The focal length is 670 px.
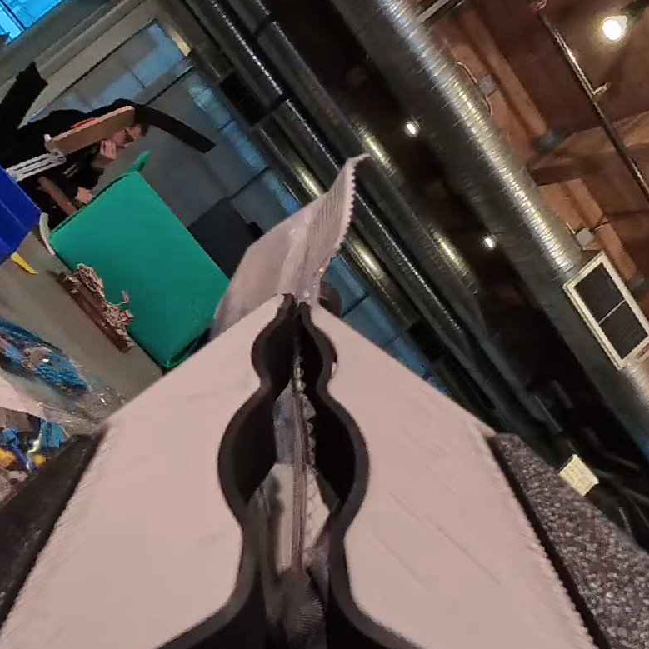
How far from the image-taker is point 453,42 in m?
4.53

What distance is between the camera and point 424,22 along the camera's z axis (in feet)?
12.45

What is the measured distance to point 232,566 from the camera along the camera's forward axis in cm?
7.3

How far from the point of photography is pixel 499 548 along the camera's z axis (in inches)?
3.02

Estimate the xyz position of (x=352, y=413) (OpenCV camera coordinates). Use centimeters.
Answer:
(0.4, 1.4, 10.0)

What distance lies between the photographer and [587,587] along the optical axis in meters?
0.07

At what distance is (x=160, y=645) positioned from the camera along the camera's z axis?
0.211ft

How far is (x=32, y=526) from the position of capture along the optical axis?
7.8 centimetres

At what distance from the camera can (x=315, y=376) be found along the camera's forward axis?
0.12 m

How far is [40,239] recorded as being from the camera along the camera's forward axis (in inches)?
58.27
